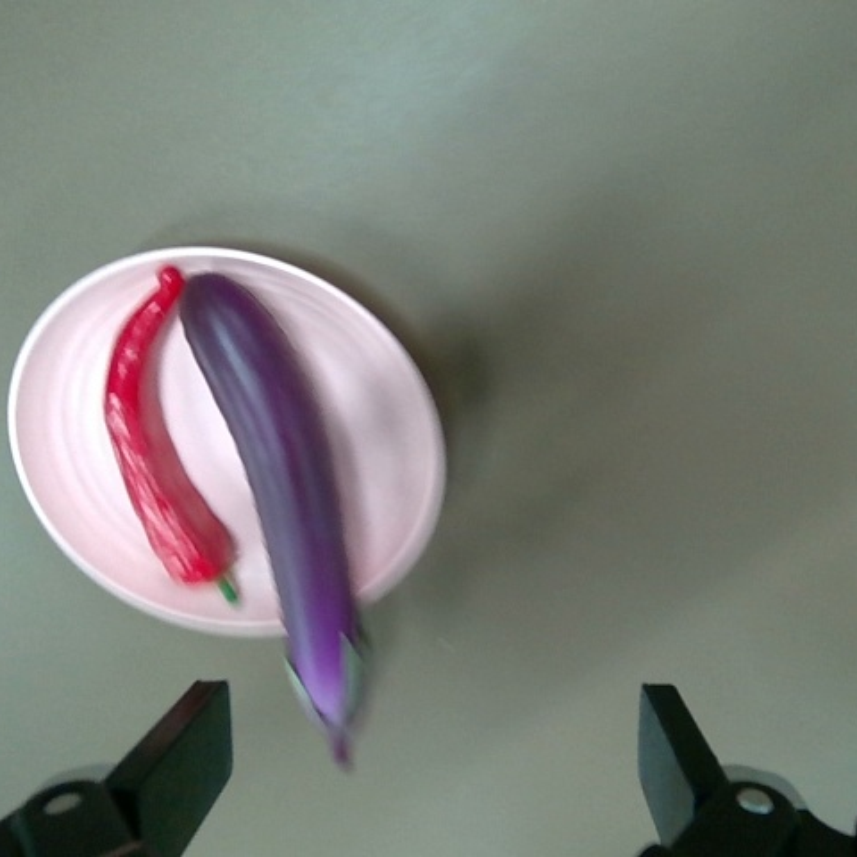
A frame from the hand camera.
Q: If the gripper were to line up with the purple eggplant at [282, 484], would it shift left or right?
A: Left, I think.
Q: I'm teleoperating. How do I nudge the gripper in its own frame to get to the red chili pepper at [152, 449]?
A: You'd move 0.150m left, 0.041m up and 0.174m forward.
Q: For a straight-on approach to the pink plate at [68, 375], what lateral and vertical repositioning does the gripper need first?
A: Approximately 0.185m left and 0.076m up.
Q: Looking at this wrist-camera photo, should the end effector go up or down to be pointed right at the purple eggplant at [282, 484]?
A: Up, in its own frame.
